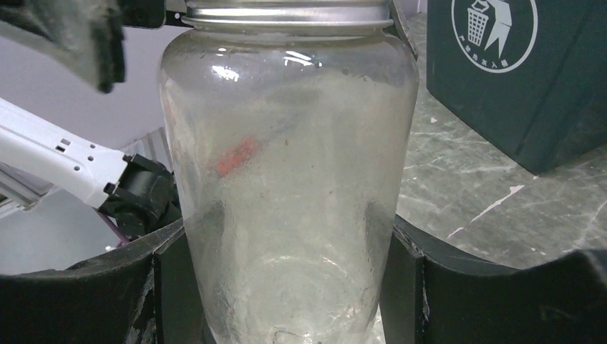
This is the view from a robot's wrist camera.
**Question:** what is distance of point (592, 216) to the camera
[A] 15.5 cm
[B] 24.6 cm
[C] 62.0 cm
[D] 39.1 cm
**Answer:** D

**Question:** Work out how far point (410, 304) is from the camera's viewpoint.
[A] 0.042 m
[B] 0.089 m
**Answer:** B

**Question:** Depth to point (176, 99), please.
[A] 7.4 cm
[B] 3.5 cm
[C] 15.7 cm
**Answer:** A

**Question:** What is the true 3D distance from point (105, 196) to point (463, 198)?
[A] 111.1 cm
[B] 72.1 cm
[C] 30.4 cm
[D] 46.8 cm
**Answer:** D

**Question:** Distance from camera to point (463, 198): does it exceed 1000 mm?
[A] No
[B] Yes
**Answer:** A

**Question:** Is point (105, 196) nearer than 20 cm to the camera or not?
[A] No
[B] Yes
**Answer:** A

